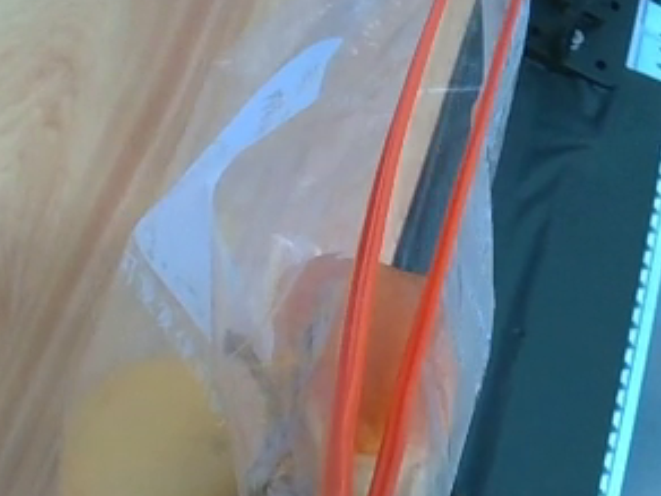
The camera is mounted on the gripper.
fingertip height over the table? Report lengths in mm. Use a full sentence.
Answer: To bring its tips level with the table, the hand must descend 220 mm.
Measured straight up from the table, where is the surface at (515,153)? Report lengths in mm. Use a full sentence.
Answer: The surface at (515,153) is 0 mm above the table.
